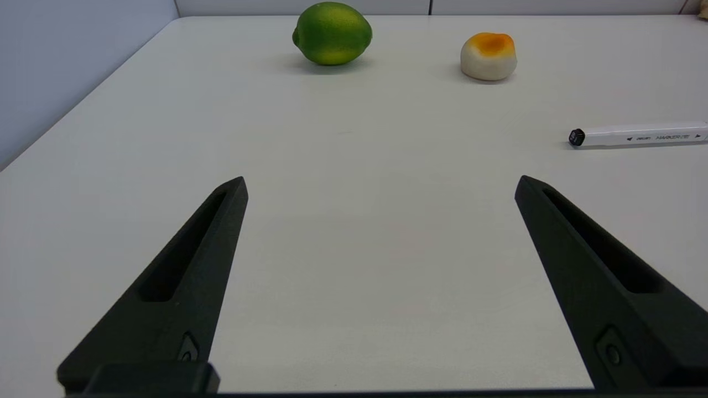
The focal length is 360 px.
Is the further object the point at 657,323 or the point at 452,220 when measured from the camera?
the point at 452,220

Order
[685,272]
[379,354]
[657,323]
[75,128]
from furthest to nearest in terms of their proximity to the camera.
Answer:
[75,128]
[685,272]
[379,354]
[657,323]

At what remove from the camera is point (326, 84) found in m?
0.399

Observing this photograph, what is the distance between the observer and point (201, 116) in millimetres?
350

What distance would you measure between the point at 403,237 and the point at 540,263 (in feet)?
0.275

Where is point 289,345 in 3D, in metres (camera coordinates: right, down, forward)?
(-0.035, 0.071, 0.178)

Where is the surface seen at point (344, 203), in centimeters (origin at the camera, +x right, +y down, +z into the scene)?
(-1.1, 0.0, 25.6)

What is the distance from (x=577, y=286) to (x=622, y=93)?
1.301 ft

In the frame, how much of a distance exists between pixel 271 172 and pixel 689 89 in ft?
1.489

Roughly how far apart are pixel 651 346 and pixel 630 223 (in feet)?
0.707

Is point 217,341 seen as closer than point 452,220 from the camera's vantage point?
Yes

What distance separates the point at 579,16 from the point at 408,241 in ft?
1.946

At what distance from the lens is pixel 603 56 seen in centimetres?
45.9

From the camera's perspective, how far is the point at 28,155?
0.305 metres

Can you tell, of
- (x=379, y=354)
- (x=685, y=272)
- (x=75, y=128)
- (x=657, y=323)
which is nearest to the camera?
(x=657, y=323)

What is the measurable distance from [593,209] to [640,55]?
0.355m

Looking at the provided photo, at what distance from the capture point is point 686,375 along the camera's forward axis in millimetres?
63

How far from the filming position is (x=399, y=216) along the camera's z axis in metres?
0.246

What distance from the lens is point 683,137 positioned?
30.7 centimetres

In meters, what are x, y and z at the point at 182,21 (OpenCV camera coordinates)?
(-0.282, -0.290, 0.562)

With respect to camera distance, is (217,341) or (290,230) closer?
(217,341)

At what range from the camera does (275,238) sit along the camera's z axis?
0.232 meters

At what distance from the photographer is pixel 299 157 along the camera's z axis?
299mm
